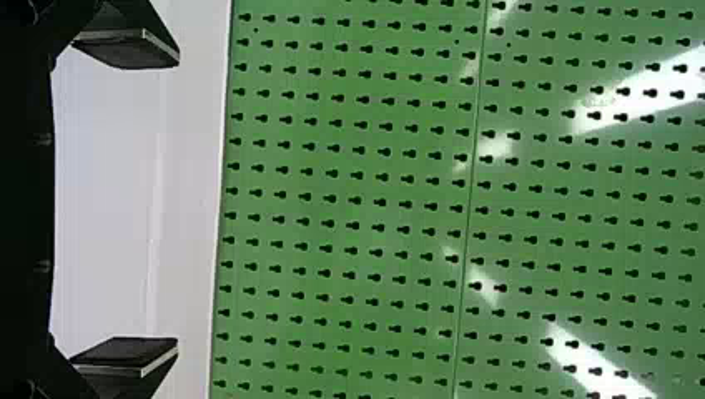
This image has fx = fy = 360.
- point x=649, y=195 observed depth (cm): 56.2
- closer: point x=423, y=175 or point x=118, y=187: point x=118, y=187
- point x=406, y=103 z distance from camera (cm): 58.7
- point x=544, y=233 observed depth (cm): 58.2
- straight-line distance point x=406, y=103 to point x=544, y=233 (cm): 30.9
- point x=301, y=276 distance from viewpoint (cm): 60.3
